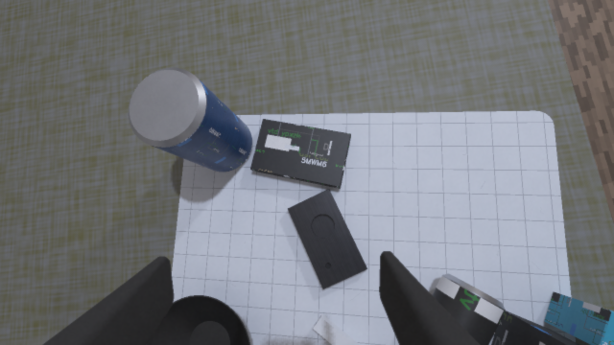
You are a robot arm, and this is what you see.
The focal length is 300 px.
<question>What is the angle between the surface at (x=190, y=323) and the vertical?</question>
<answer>Approximately 52 deg.</answer>
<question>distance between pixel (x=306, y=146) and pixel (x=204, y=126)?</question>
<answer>Approximately 11.8cm.</answer>
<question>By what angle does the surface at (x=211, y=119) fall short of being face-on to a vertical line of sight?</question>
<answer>Approximately 90 deg.</answer>
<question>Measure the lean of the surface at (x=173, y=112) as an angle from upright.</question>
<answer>Approximately 90 deg.</answer>
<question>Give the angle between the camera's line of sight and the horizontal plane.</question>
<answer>Approximately 77 deg.</answer>
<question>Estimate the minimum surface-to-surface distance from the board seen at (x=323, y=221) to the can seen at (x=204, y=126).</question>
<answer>Approximately 7.3cm.</answer>
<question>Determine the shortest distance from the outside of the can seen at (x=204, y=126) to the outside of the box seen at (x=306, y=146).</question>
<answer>Approximately 0.7cm.</answer>
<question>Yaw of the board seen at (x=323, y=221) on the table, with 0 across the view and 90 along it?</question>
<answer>Approximately 65 deg.</answer>
